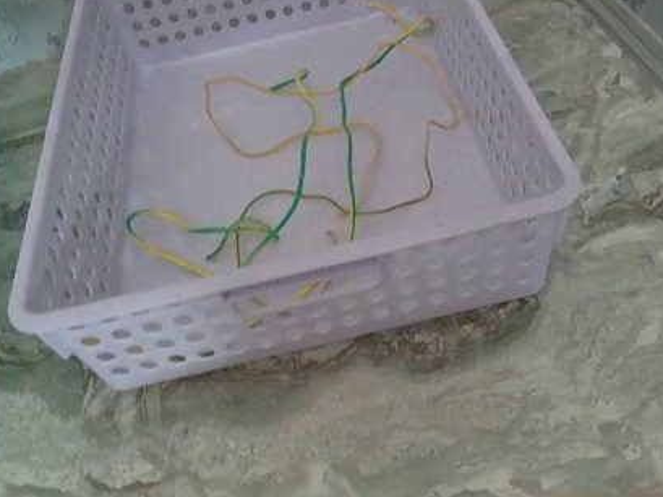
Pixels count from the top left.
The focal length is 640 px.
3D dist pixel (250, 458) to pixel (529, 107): 21.8 cm
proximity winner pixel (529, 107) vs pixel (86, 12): Pixel (529, 107)
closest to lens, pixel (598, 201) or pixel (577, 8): Pixel (598, 201)
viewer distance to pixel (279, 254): 38.0 cm
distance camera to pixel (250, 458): 30.1 cm
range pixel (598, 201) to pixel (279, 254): 19.2 cm
